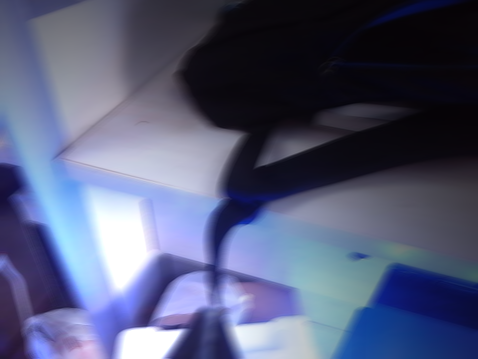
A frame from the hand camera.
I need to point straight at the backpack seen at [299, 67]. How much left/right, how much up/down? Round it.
right by 0.06 meters, then up by 0.02 meters
